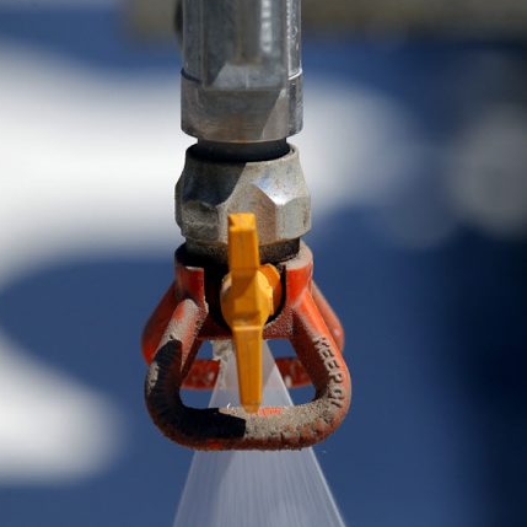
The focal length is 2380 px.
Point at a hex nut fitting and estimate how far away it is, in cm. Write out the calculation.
Position in the image: (242, 195)
Endpoints: (176, 202), (308, 197)
Apparent size = √((308 − 176)² + (202 − 197)²) = 132 px
Actual size ≈ 2.9 cm
Depth = focal length × actual size / apparent size = 2380 × 2.9 / 132 = 52.3 cm
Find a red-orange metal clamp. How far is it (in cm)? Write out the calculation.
Position in the image: (209, 324)
Endpoints: (145, 354), (349, 376)
Apparent size = √((349 − 145)² + (376 − 354)²) = 205 px
Actual size ≈ 4.6 cm
Depth = focal length × actual size / apparent size = 2380 × 4.6 / 205 = 53.4 cm
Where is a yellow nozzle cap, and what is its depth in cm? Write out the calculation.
Position in the image: (247, 305)
Endpoints: (245, 214), (252, 410)
Apparent size = √((252 − 245)² + (410 − 214)²) = 196 px
Actual size ≈ 4.2 cm
Depth = focal length × actual size / apparent size = 2380 × 4.2 / 196 = 51.0 cm
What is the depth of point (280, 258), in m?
0.532
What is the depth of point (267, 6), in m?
0.478
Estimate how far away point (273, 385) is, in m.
0.589
